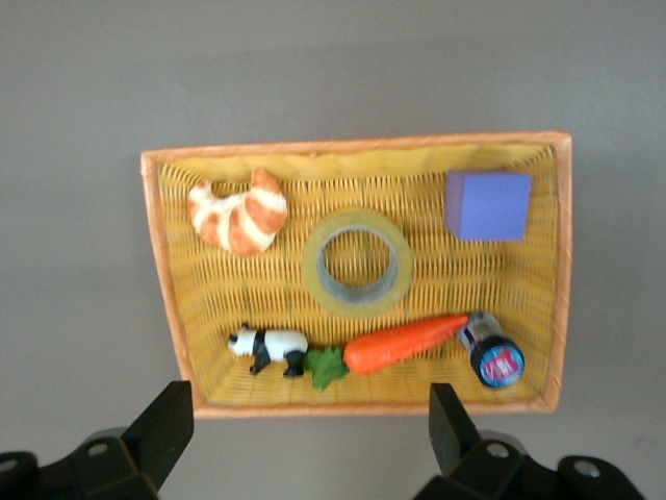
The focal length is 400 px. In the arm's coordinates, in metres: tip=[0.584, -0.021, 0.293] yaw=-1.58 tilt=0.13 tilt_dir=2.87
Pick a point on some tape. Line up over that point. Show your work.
Tape: pixel (356, 261)
Spot straight below the gripper: (335, 255)
Offset right in the picture ≈ 0.023 m
Offset up in the picture ≈ -0.009 m
Picture right, in the arm's axes = (cos(yaw), sin(yaw)) = (cos(-1.58), sin(-1.58)) = (-0.009, -1.000)
Picture up, in the arm's axes = (-sin(yaw), cos(yaw)) = (1.000, -0.009)
Move = offset right × picture right + offset up × picture up = 0.023 × (-0.009, -1.000) + (-0.009) × (1.000, -0.009) = (-0.009, -0.023) m
New position = tip + move = (0.584, -0.021) + (-0.009, -0.023) = (0.575, -0.044) m
Distance to move = √((-0.009)² + (-0.023)²) = 0.025 m
Lined up already (within 0.02 m)? 0.025 ≥ 0.02, so no
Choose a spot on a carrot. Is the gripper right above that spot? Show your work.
Carrot: pixel (406, 345)
Spot straight below the gripper: (335, 255)
Offset right in the picture ≈ 0.076 m
Offset up in the picture ≈ -0.096 m
Picture right, in the arm's axes = (cos(yaw), sin(yaw)) = (cos(-1.58), sin(-1.58)) = (-0.009, -1.000)
Picture up, in the arm's axes = (-sin(yaw), cos(yaw)) = (1.000, -0.009)
Move = offset right × picture right + offset up × picture up = 0.076 × (-0.009, -1.000) + (-0.096) × (1.000, -0.009) = (-0.097, -0.075) m
New position = tip + move = (0.584, -0.021) + (-0.097, -0.075) = (0.487, -0.096) m
Distance to move = √((-0.097)² + (-0.075)²) = 0.123 m
Lined up (within 0.02 m)? 0.123 ≥ 0.02, so no
